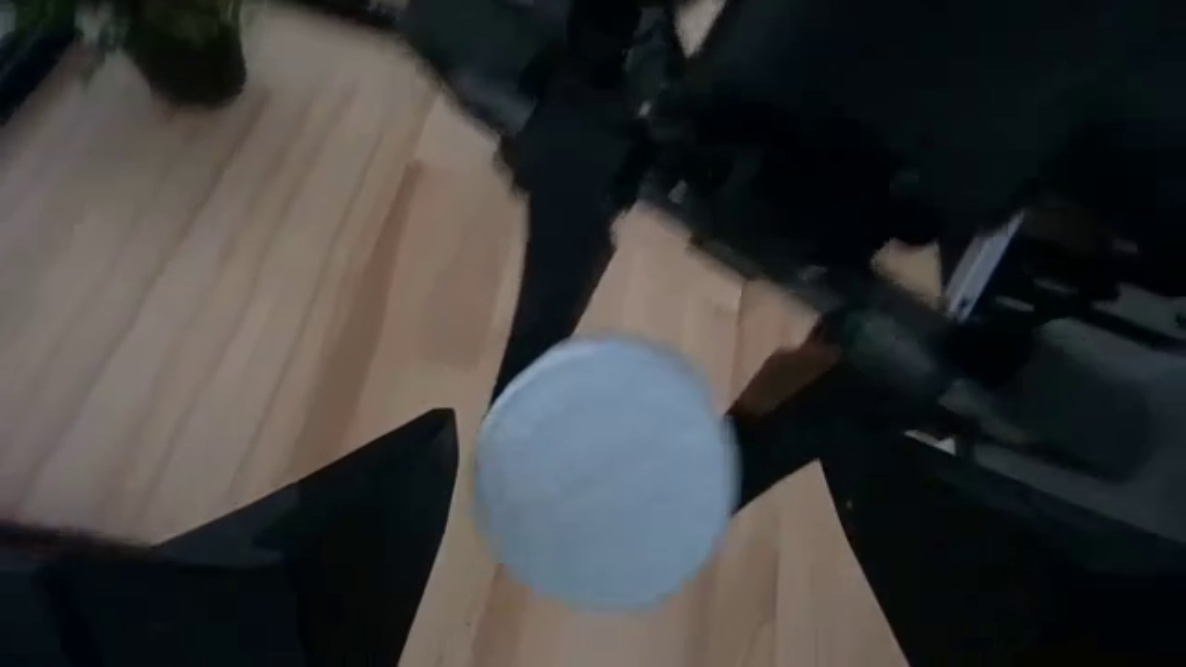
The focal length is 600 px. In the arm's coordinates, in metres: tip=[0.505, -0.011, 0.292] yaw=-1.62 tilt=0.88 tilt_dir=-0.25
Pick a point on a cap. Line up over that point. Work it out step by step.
Cap: pixel (603, 471)
Where the gripper would land: (651, 443)
Gap right in the image ~ -0.011 m
Gap up in the image ~ -0.008 m
Image right, in the arm's axes = (cos(yaw), sin(yaw)) = (cos(-1.62), sin(-1.62)) = (-0.049, -0.999)
Image up, in the arm's axes = (-sin(yaw), cos(yaw)) = (0.999, -0.049)
Move = gap right * image right + gap up * image up = -0.011 * (-0.049, -0.999) + (-0.008) * (0.999, -0.049) = (-0.007, 0.011) m
Goal = tip + move = (0.505, -0.011) + (-0.007, 0.011) = (0.498, 0.000) m
Distance to move = sqrt((-0.007)**2 + 0.011**2) = 0.013 m
Lined up before the move (within 0.02 m)? 0.013 < 0.02, so yes
